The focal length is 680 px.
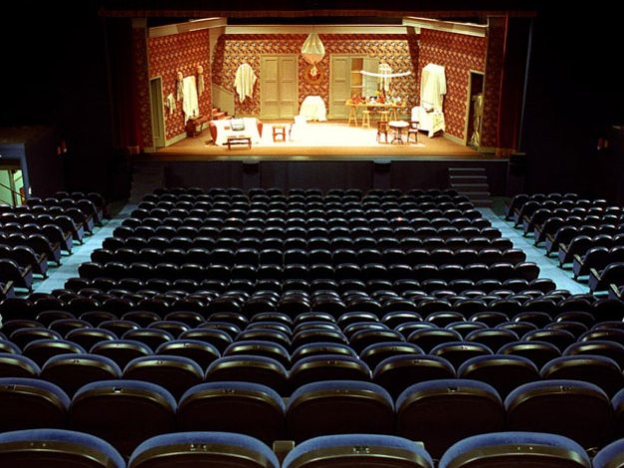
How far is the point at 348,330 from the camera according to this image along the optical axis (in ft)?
19.9

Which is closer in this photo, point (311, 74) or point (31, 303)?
point (31, 303)

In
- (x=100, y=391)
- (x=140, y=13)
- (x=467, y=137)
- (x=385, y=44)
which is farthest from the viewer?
(x=385, y=44)

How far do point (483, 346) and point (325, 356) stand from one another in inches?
52.5

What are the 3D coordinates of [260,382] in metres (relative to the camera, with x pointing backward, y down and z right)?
(-4.36, 0.96, -0.33)

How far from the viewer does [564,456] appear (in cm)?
274

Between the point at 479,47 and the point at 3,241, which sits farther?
the point at 479,47

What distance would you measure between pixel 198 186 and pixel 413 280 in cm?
910

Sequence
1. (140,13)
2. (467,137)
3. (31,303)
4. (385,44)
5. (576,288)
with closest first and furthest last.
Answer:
1. (31,303)
2. (576,288)
3. (140,13)
4. (467,137)
5. (385,44)

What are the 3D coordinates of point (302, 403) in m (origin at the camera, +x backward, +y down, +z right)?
(-3.60, 0.90, -0.05)

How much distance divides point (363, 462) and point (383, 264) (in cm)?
706

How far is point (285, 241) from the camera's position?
1028 cm

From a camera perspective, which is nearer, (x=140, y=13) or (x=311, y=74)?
(x=140, y=13)

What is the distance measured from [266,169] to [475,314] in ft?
34.1

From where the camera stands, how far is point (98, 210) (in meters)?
14.5

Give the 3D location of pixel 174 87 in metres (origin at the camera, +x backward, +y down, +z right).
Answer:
(-19.19, -4.14, -3.87)

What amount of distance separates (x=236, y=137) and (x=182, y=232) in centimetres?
757

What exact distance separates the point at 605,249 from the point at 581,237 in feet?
2.49

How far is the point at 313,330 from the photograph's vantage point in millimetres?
5700

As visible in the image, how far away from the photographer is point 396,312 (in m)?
6.85

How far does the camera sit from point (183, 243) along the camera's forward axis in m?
10.3

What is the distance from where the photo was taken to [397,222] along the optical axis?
11.8m

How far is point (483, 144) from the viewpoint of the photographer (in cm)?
1749
